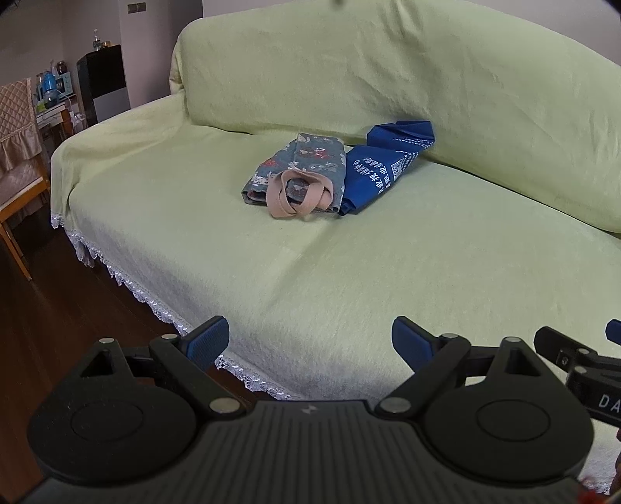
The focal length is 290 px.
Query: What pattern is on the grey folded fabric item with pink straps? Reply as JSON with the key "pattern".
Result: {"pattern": "floral"}
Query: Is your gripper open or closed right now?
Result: It is open.
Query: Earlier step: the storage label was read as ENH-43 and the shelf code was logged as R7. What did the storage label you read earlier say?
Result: ENH-43
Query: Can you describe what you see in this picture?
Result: Your open gripper faces a sofa draped in a pale green cover with lace trim, on which lie a folded grey flowered bag with pink straps and a blue bag with white printing, with a chair and a dark cabinet in the background.
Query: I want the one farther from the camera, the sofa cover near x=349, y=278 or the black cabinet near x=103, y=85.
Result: The black cabinet.
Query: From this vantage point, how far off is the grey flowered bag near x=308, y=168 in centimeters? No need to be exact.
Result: 54 cm.
